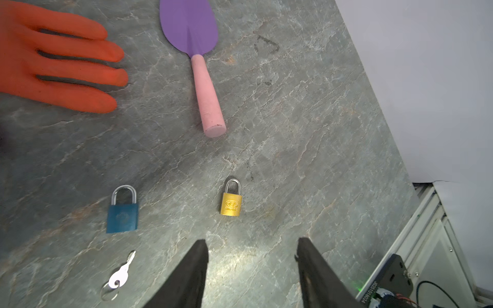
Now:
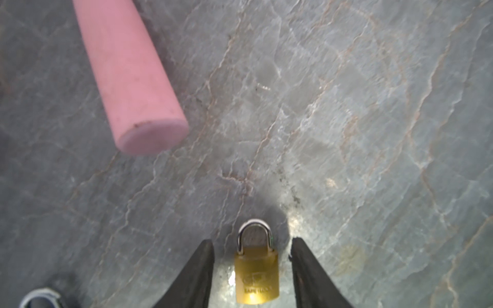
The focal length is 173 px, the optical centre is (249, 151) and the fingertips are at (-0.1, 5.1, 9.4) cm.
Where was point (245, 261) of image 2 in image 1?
[228, 194]
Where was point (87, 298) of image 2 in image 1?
[144, 199]
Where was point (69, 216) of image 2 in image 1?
[150, 155]
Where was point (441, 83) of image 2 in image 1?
[309, 148]
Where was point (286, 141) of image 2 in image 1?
[252, 152]
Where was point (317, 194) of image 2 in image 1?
[260, 177]
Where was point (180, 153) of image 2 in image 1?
[209, 143]
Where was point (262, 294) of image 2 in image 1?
[232, 211]
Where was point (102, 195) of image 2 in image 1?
[170, 151]
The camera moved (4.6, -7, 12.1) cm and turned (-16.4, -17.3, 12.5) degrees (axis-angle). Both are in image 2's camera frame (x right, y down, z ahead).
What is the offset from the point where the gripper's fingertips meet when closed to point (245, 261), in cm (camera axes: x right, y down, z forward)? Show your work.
Same point in image 1: (228, 194)
Lens distortion: small
With the camera's turn undone = (228, 194) rotated by (16.4, 17.3, -12.5) degrees = (285, 142)
Disparity in y = 142 − 261 = -119 px
Pixels from centre = 142 − 151 = -9 px
Depth = (focal length × move down − pixels from centre × move ahead) / disparity = (173 × (-7) − (-9) × 12.1) / (-119) = (-1211 − (-108.9)) / (-119) = -1102.1 / (-119) = 9.3 cm
Right of the camera ≈ -0.2 cm
Down from the camera ≈ 5.5 cm
From the fingertips = (right, down, depth) − fingertips = (-0.2, 5.5, 9.3) − (-0.1, 5.1, 9.4) = (-0.1, 0.4, -0.1) cm
Would closing now pinch that exact spot? yes
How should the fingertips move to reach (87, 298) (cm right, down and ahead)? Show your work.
Same point in image 1: (144, 199)
Lens distortion: small
With the camera's turn undone = (144, 199) rotated by (16.4, 17.3, -12.5) degrees = (214, 159)
Disparity in y = 159 − 298 = -139 px
Pixels from centre = 159 − 151 = 8 px
Depth = (focal length × move down − pixels from centre × move ahead) / disparity = (173 × (-7) − 8 × 12.1) / (-139) = (-1211 − 96.8) / (-139) = -1307.8 / (-139) = 9.4 cm
Right of the camera ≈ -8.9 cm
Down from the camera ≈ 7.5 cm
From the fingertips = (right, down, depth) − fingertips = (-8.9, 7.5, 9.4) − (-0.1, 5.1, 9.4) = (-8.8, 2.4, 0.0) cm
Would closing now pinch that exact spot? no
